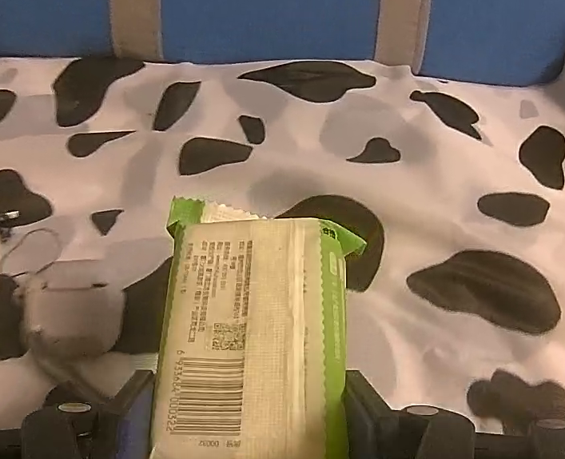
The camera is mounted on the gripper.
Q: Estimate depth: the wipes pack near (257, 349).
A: Maybe 13.3 cm.
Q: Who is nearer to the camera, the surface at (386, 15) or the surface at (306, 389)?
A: The surface at (306, 389), it seems.
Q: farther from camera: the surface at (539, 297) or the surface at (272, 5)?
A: The surface at (272, 5).
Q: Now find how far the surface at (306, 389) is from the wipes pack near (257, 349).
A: 1.5 cm or so.
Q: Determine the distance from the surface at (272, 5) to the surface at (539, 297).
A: It's about 30.6 cm.
